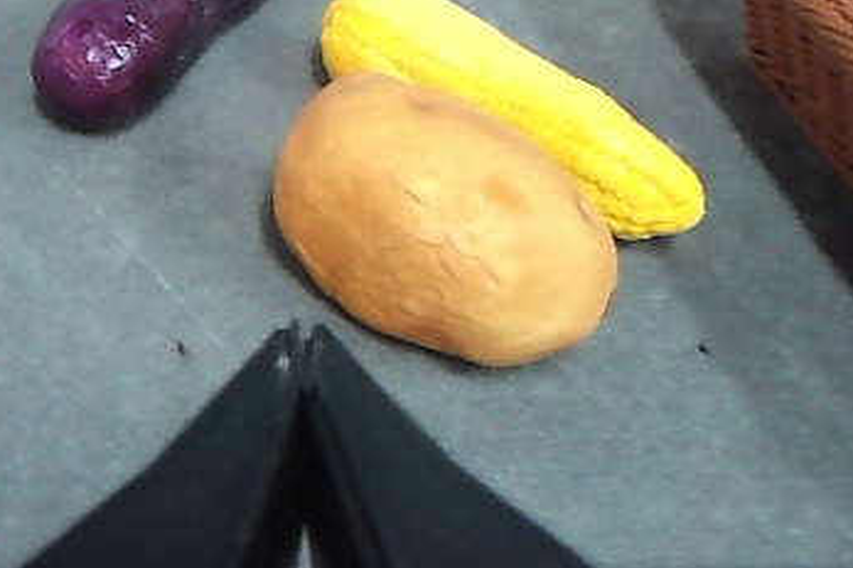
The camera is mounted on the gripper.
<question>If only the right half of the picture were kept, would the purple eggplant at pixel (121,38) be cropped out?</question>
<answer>yes</answer>
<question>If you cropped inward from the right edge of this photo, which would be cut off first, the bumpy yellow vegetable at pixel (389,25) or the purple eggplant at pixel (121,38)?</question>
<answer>the bumpy yellow vegetable</answer>
